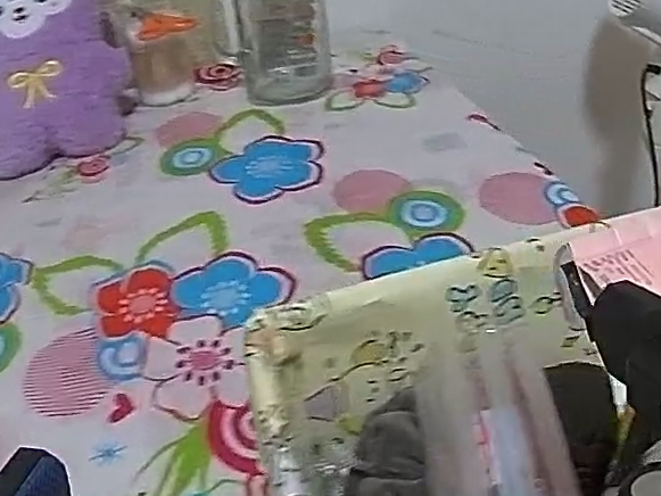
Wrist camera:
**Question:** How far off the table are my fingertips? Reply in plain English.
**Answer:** To bring its tips level with the table, the hand must descend 14.2 centimeters.

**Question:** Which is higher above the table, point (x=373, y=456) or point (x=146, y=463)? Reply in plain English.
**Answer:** Of point (x=373, y=456) and point (x=146, y=463), point (x=373, y=456) is higher.

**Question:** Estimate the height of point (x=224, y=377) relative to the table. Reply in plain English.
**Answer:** Relative to the table, the height of point (x=224, y=377) is 0.0 centimeters.

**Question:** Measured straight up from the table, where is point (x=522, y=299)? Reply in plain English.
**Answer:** Point (x=522, y=299) is 7.9 centimeters above the table.

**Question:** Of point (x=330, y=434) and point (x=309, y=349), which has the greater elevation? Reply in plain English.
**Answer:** The one that's higher is point (x=309, y=349).

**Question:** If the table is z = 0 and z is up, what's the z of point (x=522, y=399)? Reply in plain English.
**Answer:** Relative to the table, the height of point (x=522, y=399) is 8.2 centimeters.

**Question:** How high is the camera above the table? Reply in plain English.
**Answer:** The camera is 25.0 centimeters above the table.

